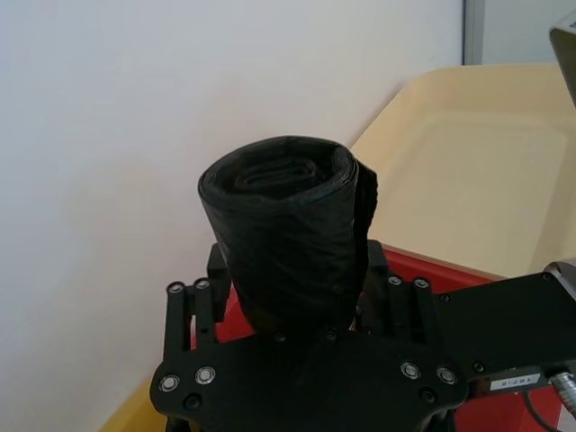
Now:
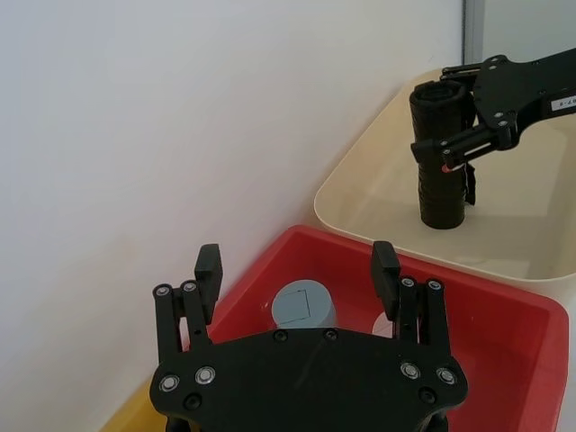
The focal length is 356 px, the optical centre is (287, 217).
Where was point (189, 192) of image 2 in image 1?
[190, 188]
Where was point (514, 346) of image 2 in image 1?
hidden
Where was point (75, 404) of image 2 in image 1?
[76, 400]
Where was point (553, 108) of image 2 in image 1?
moved
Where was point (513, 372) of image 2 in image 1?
hidden
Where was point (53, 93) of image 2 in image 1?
[54, 87]
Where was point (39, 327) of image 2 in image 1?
[40, 322]
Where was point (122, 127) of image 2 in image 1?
[124, 122]
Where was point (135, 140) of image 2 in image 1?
[136, 136]
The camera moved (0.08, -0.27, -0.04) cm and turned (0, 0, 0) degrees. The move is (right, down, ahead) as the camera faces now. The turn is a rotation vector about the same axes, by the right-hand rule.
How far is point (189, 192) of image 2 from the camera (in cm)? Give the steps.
Match in image 1: (190, 188)
Lens distortion: small
With the camera's turn undone = (190, 188) rotated by (0, 0, 0) degrees = (190, 188)
Shift in y = 188 - 192 = -4 px, too small to triangulate
Depth by eye: about 27.9 cm
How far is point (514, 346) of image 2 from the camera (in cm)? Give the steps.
Match in image 1: hidden, so can't triangulate
Depth by eye: about 27.1 cm
